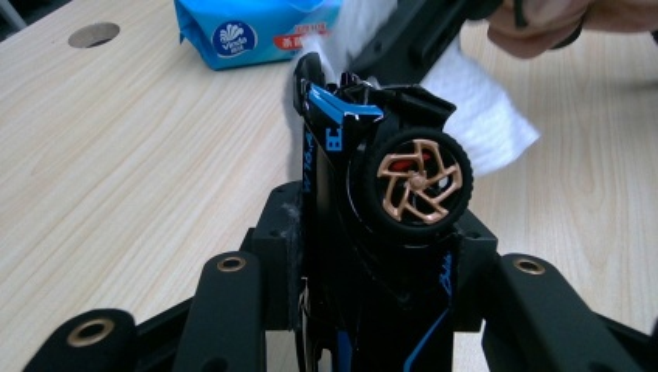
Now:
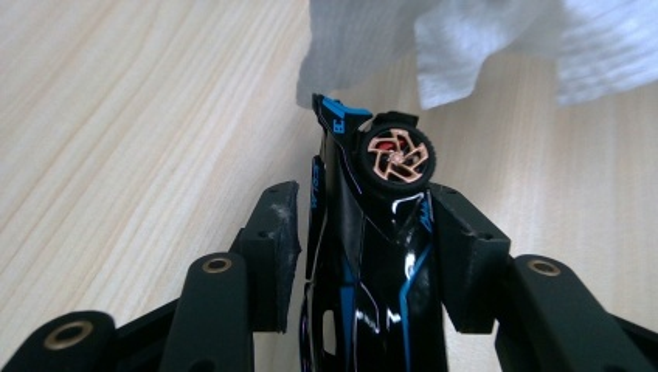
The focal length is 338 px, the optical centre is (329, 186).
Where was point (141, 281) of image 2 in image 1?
[130, 298]
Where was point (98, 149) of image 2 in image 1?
[114, 195]
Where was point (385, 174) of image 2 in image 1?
moved
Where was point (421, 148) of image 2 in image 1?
moved
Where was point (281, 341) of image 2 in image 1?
hidden
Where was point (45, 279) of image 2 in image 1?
[52, 294]
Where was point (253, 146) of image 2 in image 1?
[236, 195]
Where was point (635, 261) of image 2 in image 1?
hidden
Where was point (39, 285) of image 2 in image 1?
[46, 299]
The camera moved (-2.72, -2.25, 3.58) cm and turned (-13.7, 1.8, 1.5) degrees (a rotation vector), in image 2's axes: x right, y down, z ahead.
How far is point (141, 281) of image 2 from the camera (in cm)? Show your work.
In image 1: (130, 298)
Lens distortion: small
With the camera's turn undone = (130, 298) rotated by (13.7, -1.8, -1.5) degrees = (128, 220)
Shift in y = 220 - 281 = -61 px
Pixels from centre = 220 - 186 = 34 px
Depth = (focal length · move down - pixels from centre · move ahead) / shift = (338 · (-2.25) - 34 · 3.58) / (-61) = (-760.5 - 121.72) / (-61) = -882.22 / (-61) = 14.5 cm
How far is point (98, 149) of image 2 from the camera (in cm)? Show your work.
In image 1: (114, 195)
Lens distortion: small
With the camera's turn undone = (114, 195) rotated by (13.7, -1.8, -1.5) degrees = (93, 118)
Shift in y = 118 - 149 = -31 px
Pixels from centre = 118 - 186 = -68 px
Depth = (focal length · move down - pixels from centre · move ahead) / shift = (338 · (-2.25) - (-68) · 3.58) / (-31) = (-760.5 - (-243.44)) / (-31) = -517.06 / (-31) = 16.7 cm
